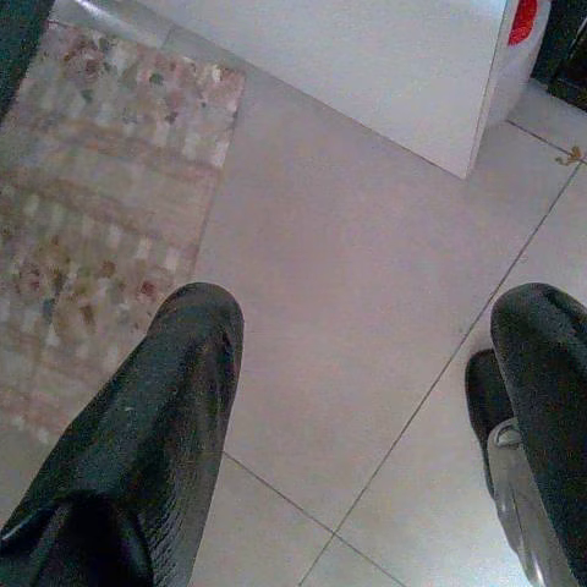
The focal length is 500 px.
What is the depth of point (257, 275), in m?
0.666
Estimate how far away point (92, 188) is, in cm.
71.8
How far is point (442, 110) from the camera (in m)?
0.406
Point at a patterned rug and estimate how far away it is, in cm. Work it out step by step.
Location: (78, 235)
Endpoints: (5, 421), (154, 50)
Apparent size = sqrt((154 - 5)^2 + (421 - 50)^2) = 400 px
Real size ≈ 59.1 cm
Distance from the camera = focal length * real size / apparent size = 500 * 59.1 / 400 = 73.9 cm
